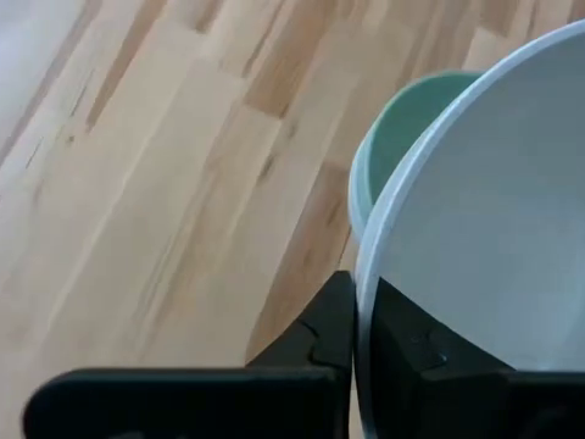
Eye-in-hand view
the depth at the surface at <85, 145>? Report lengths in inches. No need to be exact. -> 13 inches
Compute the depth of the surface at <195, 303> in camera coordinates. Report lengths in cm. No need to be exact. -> 30 centimeters
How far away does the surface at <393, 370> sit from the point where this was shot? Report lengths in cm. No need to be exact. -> 7 centimeters
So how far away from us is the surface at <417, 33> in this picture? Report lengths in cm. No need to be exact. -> 37 centimeters
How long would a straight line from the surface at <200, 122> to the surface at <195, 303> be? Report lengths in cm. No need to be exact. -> 14 centimeters
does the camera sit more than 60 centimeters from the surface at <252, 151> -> no
